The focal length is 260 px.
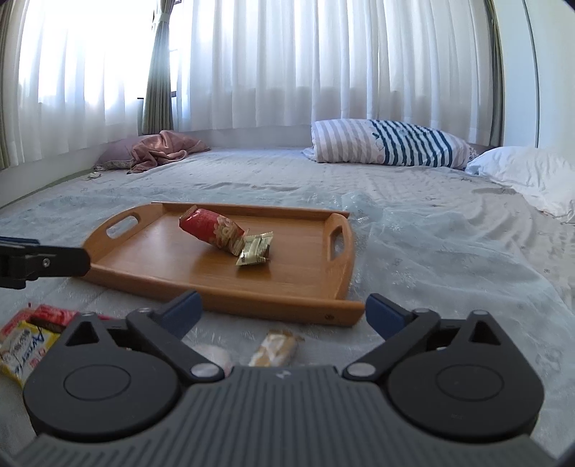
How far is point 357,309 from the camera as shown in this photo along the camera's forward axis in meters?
0.213

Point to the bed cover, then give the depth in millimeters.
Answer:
(449, 251), 319 millimeters

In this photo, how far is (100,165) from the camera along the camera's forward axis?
1187mm

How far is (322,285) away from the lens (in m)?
0.269

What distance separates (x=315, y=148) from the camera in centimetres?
112.6

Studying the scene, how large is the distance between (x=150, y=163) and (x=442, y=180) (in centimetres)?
121.6

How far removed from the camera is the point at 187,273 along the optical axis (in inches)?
11.55

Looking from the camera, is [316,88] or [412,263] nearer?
[412,263]

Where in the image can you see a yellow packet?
(21, 345)

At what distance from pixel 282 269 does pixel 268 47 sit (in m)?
1.653

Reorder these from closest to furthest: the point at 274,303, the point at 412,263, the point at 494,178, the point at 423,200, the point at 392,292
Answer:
the point at 274,303 → the point at 392,292 → the point at 412,263 → the point at 423,200 → the point at 494,178

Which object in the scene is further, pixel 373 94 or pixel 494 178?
pixel 373 94

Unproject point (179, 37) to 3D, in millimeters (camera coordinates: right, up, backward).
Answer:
(-740, 1340, -1426)

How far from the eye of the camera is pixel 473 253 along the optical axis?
30.6cm

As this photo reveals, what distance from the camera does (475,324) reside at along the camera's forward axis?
0.069m

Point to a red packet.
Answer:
[50, 316]

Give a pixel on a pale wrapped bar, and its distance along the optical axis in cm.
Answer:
(274, 348), 18.2 cm

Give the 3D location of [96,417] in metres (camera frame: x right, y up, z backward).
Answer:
(-0.037, -0.038, -0.033)

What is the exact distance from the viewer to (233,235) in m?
0.341

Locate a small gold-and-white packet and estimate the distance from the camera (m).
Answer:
[256,248], 0.323 m

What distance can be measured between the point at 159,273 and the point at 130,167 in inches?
41.97

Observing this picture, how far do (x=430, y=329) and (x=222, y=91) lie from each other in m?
1.835
